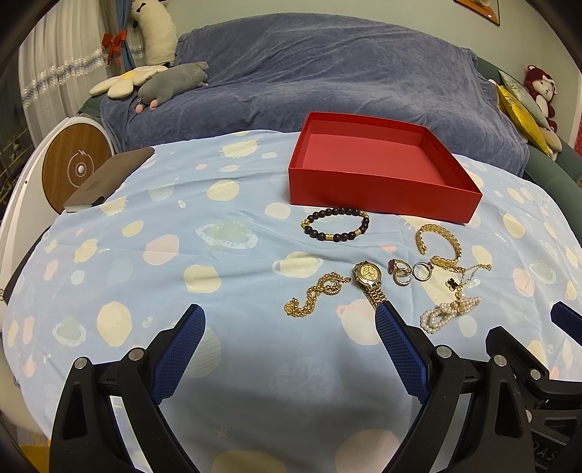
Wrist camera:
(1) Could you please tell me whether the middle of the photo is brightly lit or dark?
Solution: Brightly lit
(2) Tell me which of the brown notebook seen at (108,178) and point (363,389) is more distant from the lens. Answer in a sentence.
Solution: Of the brown notebook seen at (108,178) and point (363,389), the camera is farther from the brown notebook seen at (108,178).
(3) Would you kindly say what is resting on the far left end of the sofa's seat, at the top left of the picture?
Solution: There are some soft plush toys, including a grey one.
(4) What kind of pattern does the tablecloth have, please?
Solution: Scattered round spots
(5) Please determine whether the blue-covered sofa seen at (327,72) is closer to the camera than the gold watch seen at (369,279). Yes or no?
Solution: No
